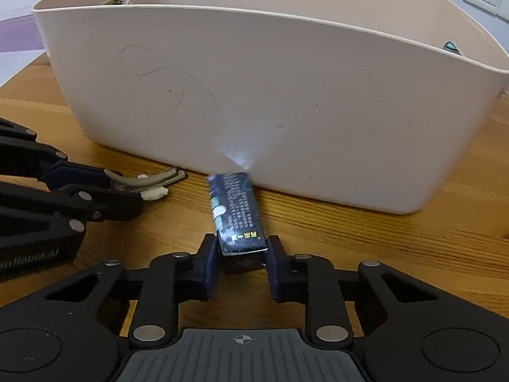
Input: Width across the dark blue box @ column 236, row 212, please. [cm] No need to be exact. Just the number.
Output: 2
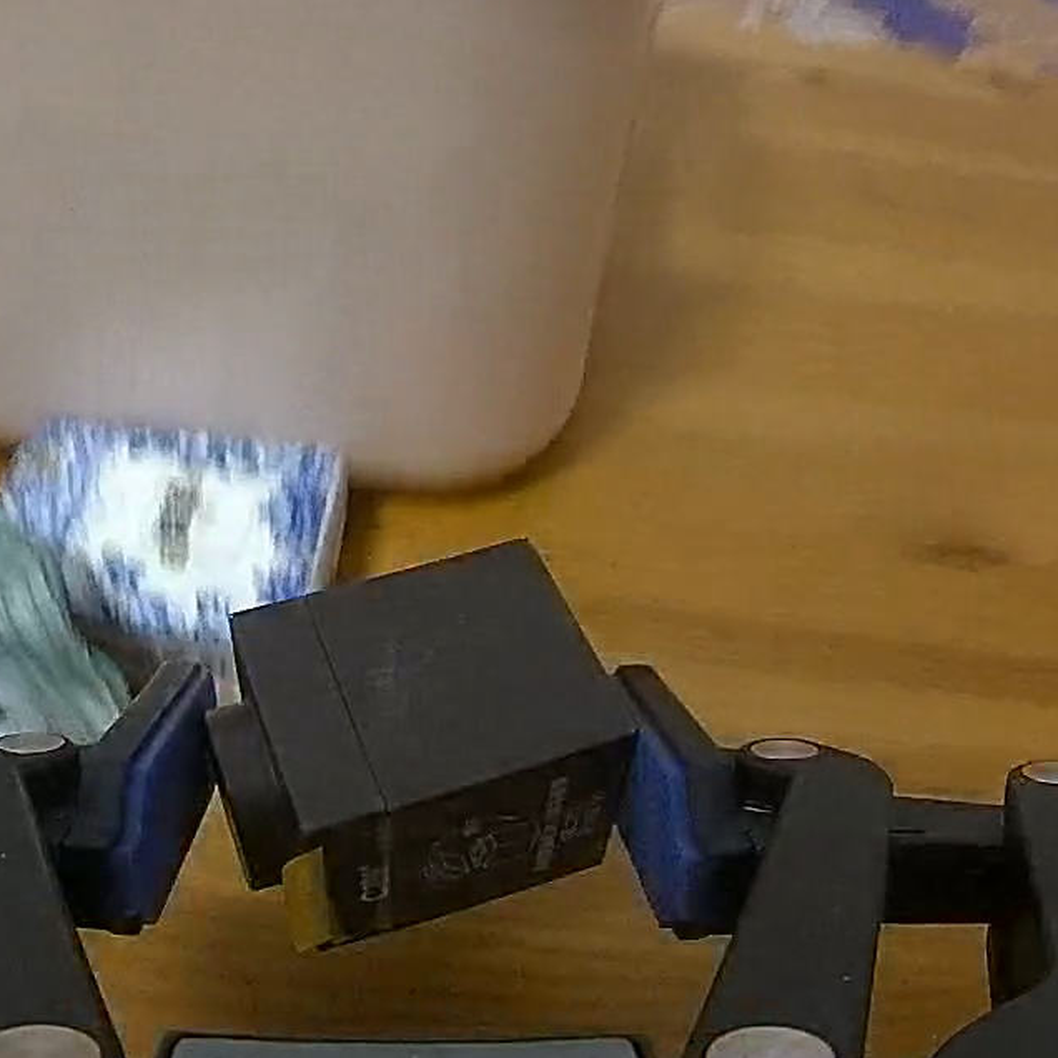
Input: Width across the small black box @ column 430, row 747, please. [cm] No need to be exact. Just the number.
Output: 4
